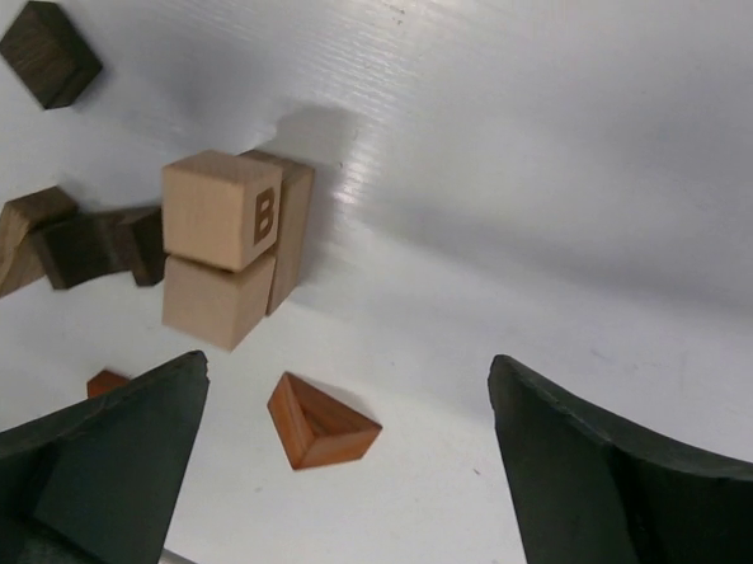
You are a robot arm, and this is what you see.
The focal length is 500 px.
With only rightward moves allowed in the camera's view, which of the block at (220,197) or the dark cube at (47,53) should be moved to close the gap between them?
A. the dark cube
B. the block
A
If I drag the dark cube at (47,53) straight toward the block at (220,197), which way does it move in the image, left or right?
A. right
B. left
A
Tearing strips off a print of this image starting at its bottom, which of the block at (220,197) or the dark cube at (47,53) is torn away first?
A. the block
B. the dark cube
A
